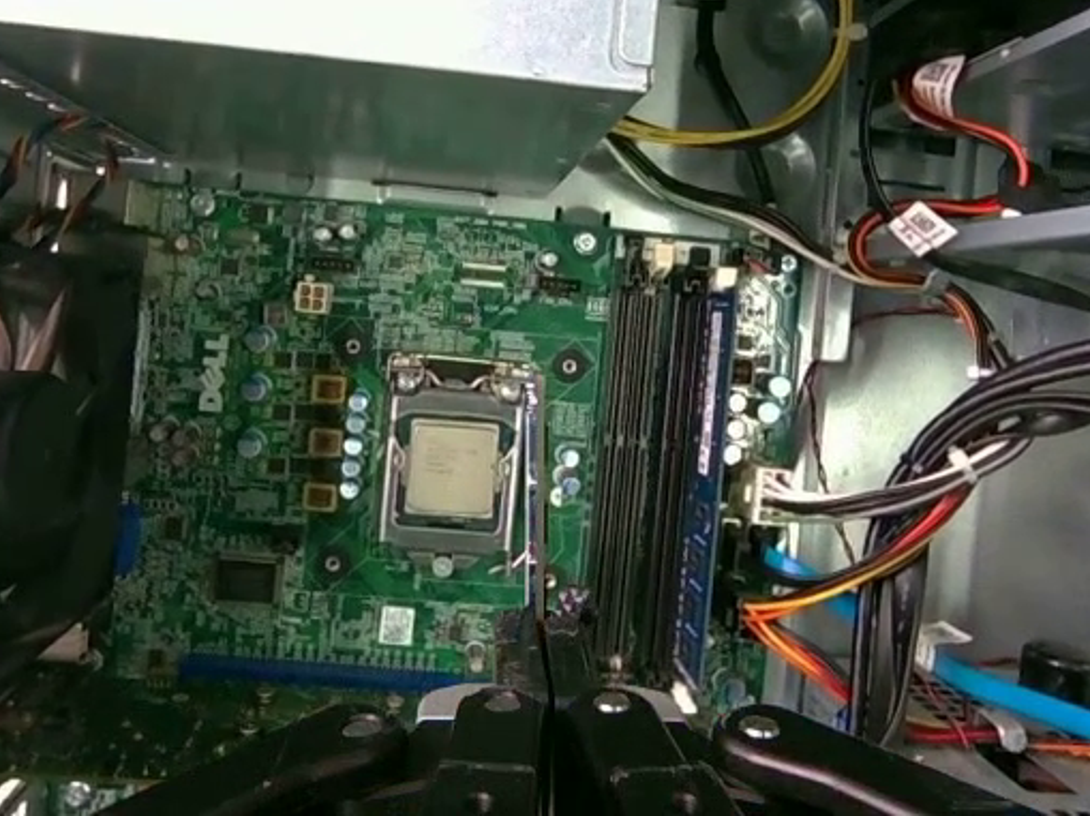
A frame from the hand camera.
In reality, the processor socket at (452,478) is 47 millimeters wide.
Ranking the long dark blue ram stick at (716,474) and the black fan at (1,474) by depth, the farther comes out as the long dark blue ram stick.
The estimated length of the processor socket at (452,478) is 68 millimeters.
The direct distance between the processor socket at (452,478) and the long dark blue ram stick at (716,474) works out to 87 millimeters.
